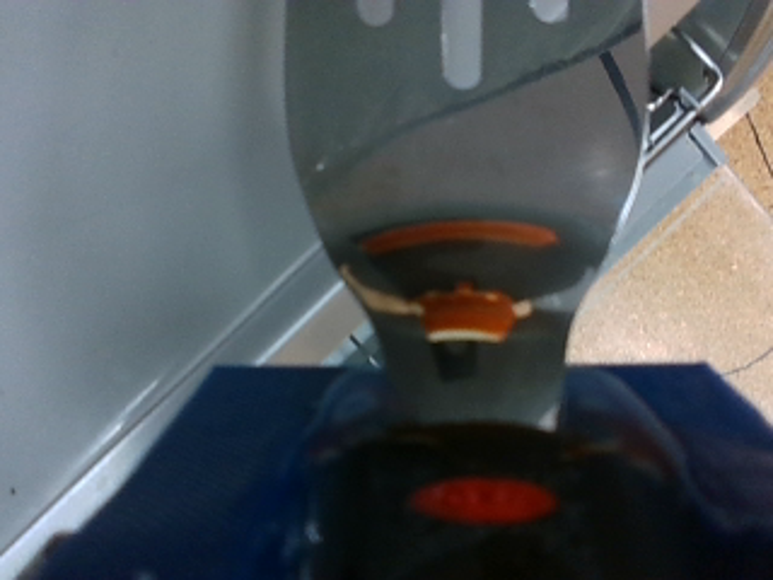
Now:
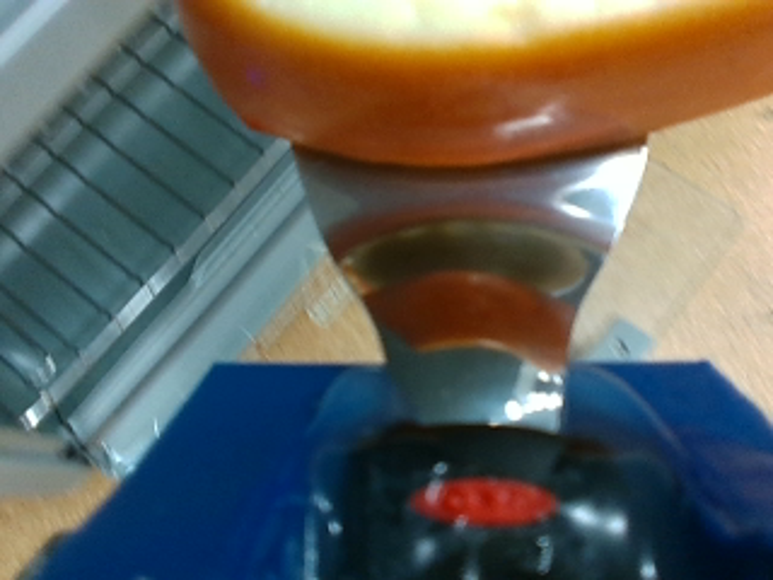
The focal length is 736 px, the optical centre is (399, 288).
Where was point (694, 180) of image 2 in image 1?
out of view
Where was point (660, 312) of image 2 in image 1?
out of view
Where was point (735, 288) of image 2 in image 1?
out of view
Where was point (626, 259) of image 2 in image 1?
out of view
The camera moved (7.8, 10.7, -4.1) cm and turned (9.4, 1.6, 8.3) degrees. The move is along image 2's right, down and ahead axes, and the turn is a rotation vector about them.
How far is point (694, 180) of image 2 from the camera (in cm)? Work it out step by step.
Match in image 1: out of view, so can't triangulate
Depth by eye ≈ 43.2 cm
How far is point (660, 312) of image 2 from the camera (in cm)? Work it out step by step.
Match in image 1: out of view, so can't triangulate
Depth by eye ≈ 41.5 cm
